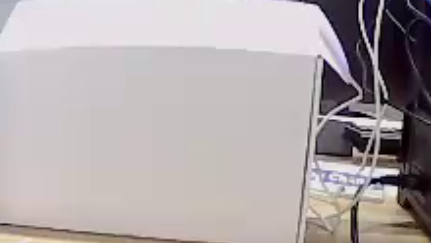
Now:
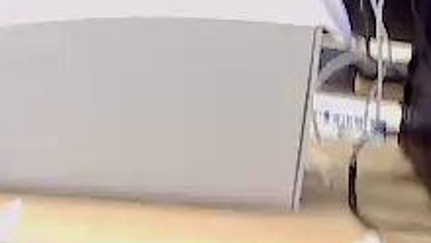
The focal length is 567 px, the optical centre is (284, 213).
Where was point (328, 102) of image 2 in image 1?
[326, 165]
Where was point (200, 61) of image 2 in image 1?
[207, 97]
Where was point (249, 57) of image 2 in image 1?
[254, 93]
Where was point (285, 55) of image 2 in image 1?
[287, 91]
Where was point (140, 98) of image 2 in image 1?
[147, 135]
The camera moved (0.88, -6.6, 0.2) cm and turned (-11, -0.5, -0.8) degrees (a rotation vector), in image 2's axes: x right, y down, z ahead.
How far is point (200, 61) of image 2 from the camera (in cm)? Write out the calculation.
Match in image 1: (207, 97)
Lens distortion: too large to triangulate
Estimated depth ~ 45.9 cm
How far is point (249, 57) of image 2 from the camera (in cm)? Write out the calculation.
Match in image 1: (254, 93)
Lens distortion: too large to triangulate
Estimated depth ~ 45.9 cm
